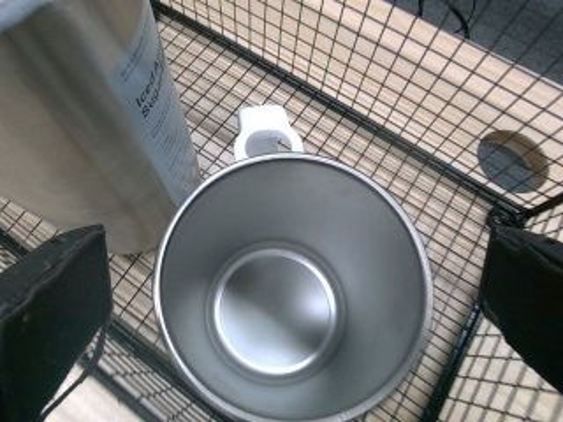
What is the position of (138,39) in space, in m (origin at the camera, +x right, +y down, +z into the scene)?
(-0.041, -0.049, 0.107)

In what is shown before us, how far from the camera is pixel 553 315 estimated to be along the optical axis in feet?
0.233

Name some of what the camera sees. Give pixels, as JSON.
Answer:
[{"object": "black wire basket", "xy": [451, 132]}, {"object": "open steel cup", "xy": [292, 291]}]

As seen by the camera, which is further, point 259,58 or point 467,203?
point 259,58

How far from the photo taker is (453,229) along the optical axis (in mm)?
250

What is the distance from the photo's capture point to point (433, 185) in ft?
0.855

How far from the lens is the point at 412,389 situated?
21.2cm

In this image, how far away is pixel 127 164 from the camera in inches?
5.31

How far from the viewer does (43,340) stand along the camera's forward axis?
0.060 metres

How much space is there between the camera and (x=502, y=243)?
3.19 inches

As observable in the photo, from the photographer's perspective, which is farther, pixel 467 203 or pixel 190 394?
pixel 467 203

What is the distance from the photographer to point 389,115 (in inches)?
10.31

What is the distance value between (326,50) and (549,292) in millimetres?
265

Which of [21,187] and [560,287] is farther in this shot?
[21,187]

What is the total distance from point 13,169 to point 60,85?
37mm

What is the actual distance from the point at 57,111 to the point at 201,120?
0.171 meters

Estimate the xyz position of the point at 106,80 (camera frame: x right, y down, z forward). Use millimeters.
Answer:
(-48, -36, 101)

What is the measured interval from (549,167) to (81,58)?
0.299 metres
